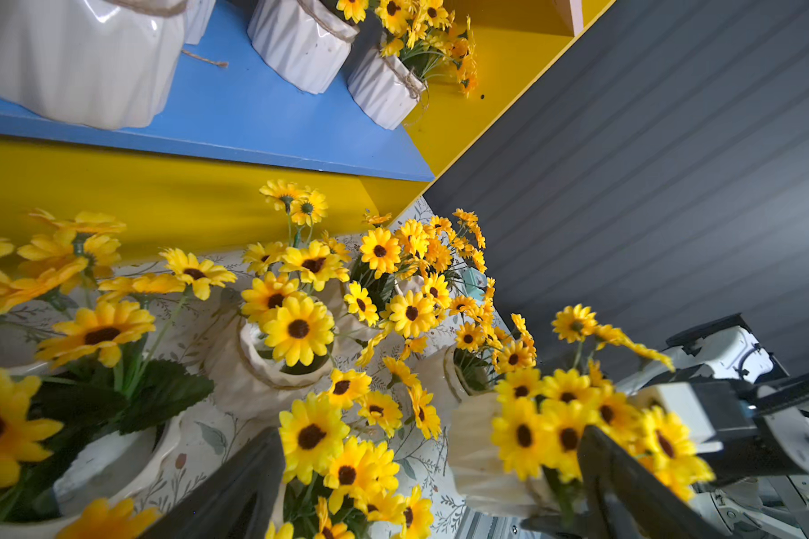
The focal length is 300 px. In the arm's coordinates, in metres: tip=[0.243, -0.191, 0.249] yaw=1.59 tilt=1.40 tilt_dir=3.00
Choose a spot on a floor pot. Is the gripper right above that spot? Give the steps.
Floor pot: at (113, 470)
Where the gripper would land: (288, 507)
Error right in the picture ≈ -0.069 m
Error up in the picture ≈ 0.016 m
Picture right, in the arm's axes = (cos(yaw), sin(yaw)) = (cos(1.59), sin(1.59)) = (-0.019, 1.000)
Picture up, in the arm's axes = (-sin(yaw), cos(yaw)) = (-1.000, -0.019)
Move = error right × picture right + error up × picture up = -0.069 × (-0.019, 1.000) + 0.016 × (-1.000, -0.019) = (-0.015, -0.069) m
Target = tip + move = (0.243, -0.191) + (-0.015, -0.069) = (0.228, -0.260) m
Length of the move = √((-0.015)² + (-0.069)²) = 0.071 m
Lined up (within 0.02 m)? 0.071 ≥ 0.02, so no
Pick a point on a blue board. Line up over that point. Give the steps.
Blue board: at (236, 115)
Where the gripper would land: (288, 507)
Error right in the picture ≈ -0.136 m
Error up in the picture ≈ 0.223 m
Picture right, in the arm's axes = (cos(yaw), sin(yaw)) = (cos(1.59), sin(1.59)) = (-0.019, 1.000)
Picture up, in the arm's axes = (-sin(yaw), cos(yaw)) = (-1.000, -0.019)
Move = error right × picture right + error up × picture up = -0.136 × (-0.019, 1.000) + 0.223 × (-1.000, -0.019) = (-0.220, -0.140) m
Target = tip + move = (0.243, -0.191) + (-0.220, -0.140) = (0.023, -0.331) m
Length of the move = √((-0.220)² + (-0.140)²) = 0.261 m
Lined up already (within 0.02 m)? 0.261 ≥ 0.02, so no
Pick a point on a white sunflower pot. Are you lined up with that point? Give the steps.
White sunflower pot: at (86, 55)
Where the gripper would land: (288, 507)
Error right in the picture ≈ -0.168 m
Error up in the picture ≈ 0.121 m
Picture right, in the arm's axes = (cos(yaw), sin(yaw)) = (cos(1.59), sin(1.59)) = (-0.019, 1.000)
Picture up, in the arm's axes = (-sin(yaw), cos(yaw)) = (-1.000, -0.019)
Move = error right × picture right + error up × picture up = -0.168 × (-0.019, 1.000) + 0.121 × (-1.000, -0.019) = (-0.118, -0.170) m
Target = tip + move = (0.243, -0.191) + (-0.118, -0.170) = (0.125, -0.361) m
Length of the move = √((-0.118)² + (-0.170)²) = 0.207 m
Lined up (within 0.02 m)? 0.207 ≥ 0.02, so no
